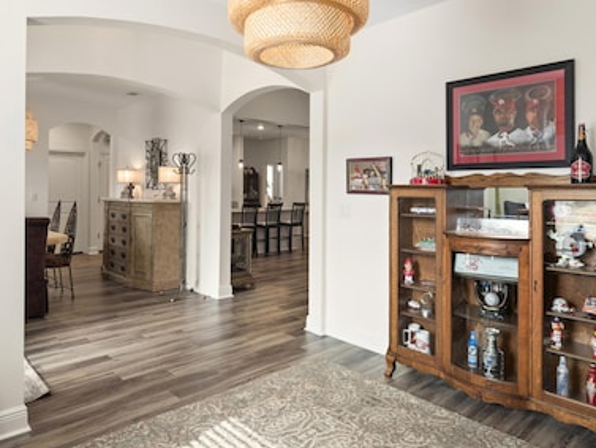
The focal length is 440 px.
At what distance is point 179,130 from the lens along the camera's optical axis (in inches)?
255

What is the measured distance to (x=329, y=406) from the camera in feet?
9.78

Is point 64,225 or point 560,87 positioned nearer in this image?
point 560,87

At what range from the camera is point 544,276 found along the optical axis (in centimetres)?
273

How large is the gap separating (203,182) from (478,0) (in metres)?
3.98

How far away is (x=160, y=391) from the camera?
3.11 meters

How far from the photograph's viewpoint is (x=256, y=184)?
40.0ft

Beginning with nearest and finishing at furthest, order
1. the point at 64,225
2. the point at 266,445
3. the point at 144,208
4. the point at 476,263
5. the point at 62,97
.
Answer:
the point at 266,445, the point at 476,263, the point at 144,208, the point at 62,97, the point at 64,225

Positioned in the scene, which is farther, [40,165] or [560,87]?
[40,165]

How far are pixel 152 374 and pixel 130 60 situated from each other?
3.67 m

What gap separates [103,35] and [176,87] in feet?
3.25

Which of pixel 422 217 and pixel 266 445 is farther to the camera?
pixel 422 217

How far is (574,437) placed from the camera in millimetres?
2717

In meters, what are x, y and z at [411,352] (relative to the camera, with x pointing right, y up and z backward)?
(0.84, -0.94, -3.39)

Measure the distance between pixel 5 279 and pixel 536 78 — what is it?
357 cm

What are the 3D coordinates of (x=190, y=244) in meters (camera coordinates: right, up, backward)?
(-1.53, -0.28, -6.20)

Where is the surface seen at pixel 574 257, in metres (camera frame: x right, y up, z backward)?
(1.63, -0.19, -2.70)

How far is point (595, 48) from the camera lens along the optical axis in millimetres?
2762

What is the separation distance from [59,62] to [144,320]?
3007mm

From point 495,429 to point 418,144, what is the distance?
209 centimetres

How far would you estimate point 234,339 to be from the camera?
165 inches

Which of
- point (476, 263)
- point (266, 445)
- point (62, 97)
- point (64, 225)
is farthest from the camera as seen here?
point (64, 225)

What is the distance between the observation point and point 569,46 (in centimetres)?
286
